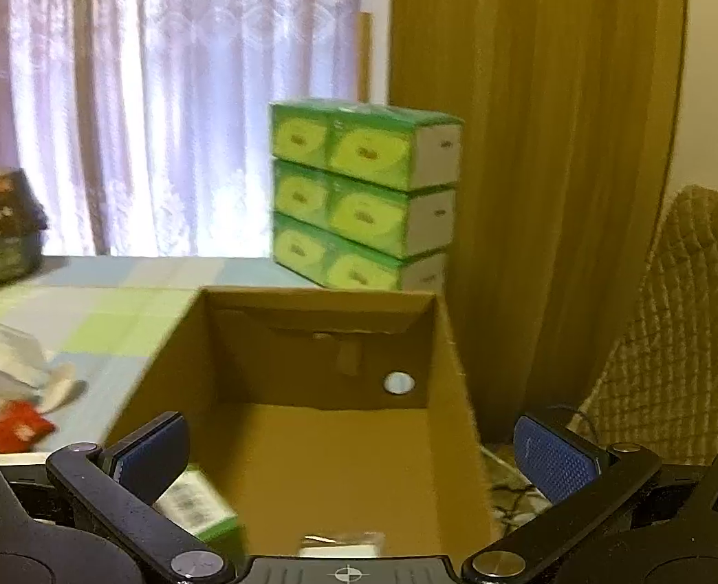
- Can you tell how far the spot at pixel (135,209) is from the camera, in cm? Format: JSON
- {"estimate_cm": 154.9}
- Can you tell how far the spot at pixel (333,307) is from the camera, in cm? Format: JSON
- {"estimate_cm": 43.0}
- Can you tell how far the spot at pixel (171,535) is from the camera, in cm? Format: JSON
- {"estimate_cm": 6.3}
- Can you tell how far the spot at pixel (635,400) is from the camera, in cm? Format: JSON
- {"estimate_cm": 71.6}
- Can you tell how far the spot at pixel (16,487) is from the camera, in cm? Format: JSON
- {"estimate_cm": 6.9}
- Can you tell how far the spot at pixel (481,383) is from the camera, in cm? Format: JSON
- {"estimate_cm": 91.5}
